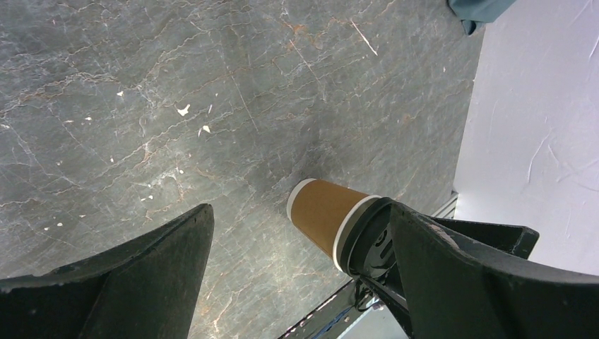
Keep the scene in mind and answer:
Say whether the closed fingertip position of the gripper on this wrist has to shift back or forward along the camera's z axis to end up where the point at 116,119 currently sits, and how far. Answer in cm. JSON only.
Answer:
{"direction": "forward", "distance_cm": 6.4}

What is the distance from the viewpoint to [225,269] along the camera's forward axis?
0.33 m

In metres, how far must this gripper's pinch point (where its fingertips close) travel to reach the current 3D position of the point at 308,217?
0.18

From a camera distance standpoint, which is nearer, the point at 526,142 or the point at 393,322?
the point at 526,142

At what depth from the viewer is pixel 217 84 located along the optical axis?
25.6 cm

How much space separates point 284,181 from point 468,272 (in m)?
0.28

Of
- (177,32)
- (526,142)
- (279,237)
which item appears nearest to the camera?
(177,32)

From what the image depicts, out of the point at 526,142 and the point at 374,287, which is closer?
the point at 374,287

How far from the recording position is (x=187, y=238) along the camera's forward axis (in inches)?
4.45

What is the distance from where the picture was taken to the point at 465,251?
85 mm

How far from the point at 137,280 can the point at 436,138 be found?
59.3 cm

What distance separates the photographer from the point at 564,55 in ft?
1.77

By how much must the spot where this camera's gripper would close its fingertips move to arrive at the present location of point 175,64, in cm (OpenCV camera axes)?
(-9.5, -9.8, 7.9)

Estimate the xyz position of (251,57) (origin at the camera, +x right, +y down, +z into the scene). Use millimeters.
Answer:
(-47, -100, 269)

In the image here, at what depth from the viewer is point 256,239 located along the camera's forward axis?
0.34m

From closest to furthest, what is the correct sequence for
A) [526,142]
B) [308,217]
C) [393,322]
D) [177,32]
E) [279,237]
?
1. [177,32]
2. [308,217]
3. [279,237]
4. [526,142]
5. [393,322]

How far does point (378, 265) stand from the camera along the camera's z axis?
0.30m

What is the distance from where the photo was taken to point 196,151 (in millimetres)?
263

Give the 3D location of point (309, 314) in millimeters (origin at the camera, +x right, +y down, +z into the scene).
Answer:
(8, 226, 477)

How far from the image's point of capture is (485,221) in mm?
751

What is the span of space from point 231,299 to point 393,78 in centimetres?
35.4

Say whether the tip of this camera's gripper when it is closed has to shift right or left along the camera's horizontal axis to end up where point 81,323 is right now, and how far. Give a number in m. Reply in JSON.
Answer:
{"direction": "left", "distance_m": 0.042}

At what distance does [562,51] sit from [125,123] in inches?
27.39

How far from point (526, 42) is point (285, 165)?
0.55 m

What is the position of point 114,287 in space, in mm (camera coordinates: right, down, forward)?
(-44, 27, 70)

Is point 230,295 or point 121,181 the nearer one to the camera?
point 121,181

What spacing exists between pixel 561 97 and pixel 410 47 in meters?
0.36
